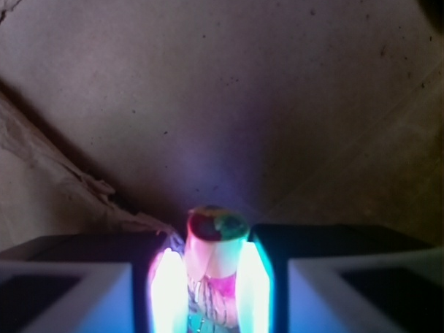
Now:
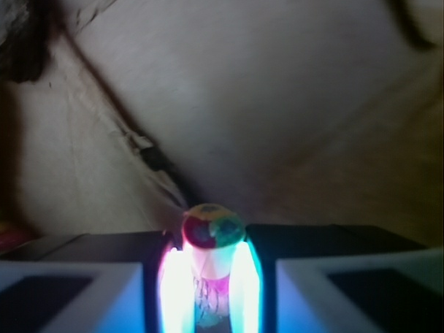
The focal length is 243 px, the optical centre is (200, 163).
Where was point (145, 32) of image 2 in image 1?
out of view
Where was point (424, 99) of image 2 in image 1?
out of view
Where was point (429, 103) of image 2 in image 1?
out of view
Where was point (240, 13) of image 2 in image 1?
out of view
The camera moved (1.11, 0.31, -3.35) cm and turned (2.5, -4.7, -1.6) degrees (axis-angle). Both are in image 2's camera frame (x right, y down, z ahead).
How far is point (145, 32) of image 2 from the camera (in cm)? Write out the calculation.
In image 1: out of view, so can't triangulate
Depth by eye ≈ 8.7 cm
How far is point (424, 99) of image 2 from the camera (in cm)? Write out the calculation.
In image 1: out of view, so can't triangulate
Depth by eye ≈ 8.5 cm
